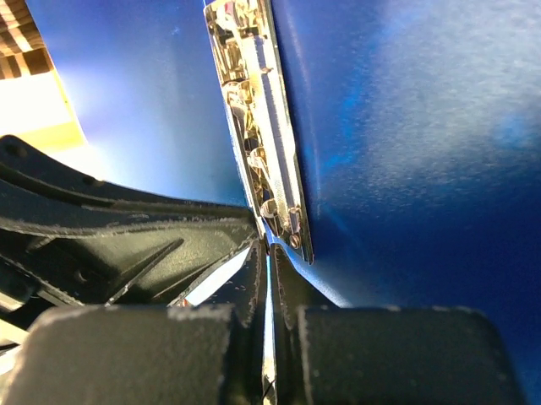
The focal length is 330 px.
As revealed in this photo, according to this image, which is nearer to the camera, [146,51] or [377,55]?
[377,55]

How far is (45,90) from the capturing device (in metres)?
0.547

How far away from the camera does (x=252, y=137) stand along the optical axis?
129 millimetres

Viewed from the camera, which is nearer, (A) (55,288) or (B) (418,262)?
(B) (418,262)

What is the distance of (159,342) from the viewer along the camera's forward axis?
32 millimetres

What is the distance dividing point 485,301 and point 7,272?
158 millimetres

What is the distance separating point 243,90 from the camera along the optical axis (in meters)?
0.121

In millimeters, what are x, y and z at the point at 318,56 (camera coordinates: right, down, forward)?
(12, -42, 92)

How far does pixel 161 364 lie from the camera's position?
0.103 feet

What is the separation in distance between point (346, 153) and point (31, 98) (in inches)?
24.96

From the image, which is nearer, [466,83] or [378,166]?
[466,83]

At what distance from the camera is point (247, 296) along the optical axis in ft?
0.273

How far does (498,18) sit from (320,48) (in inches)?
1.78

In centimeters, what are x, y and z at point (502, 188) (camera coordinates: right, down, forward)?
(4.5, -0.3, 6.4)

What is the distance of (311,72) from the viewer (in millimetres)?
97

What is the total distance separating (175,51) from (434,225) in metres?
0.154

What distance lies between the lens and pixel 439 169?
7.4 cm

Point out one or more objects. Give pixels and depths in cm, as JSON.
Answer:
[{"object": "shiny clip", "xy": [257, 126], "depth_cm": 12.3}]
